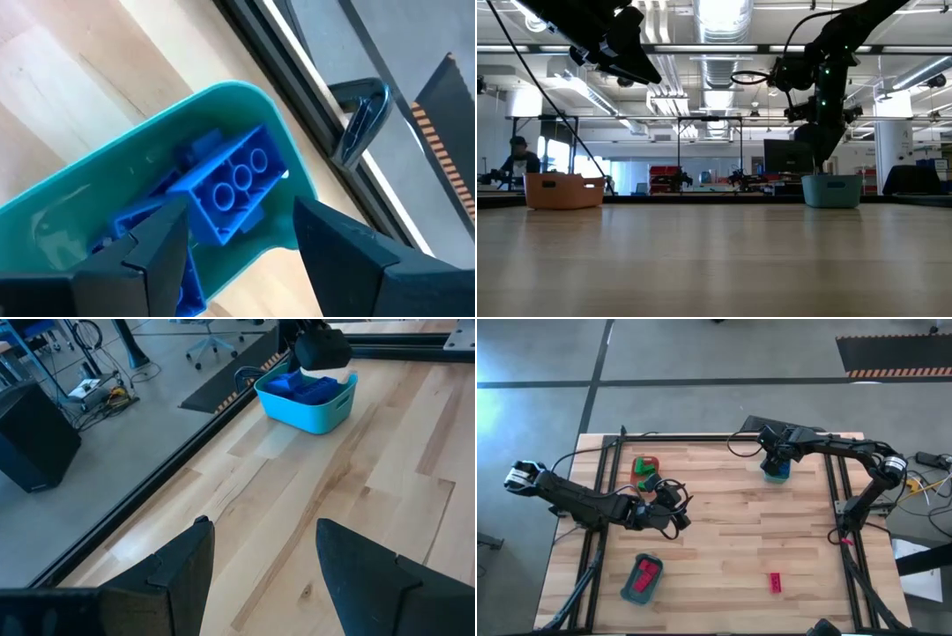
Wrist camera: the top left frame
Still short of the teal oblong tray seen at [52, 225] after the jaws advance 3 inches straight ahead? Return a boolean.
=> false
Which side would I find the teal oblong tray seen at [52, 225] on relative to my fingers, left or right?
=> left
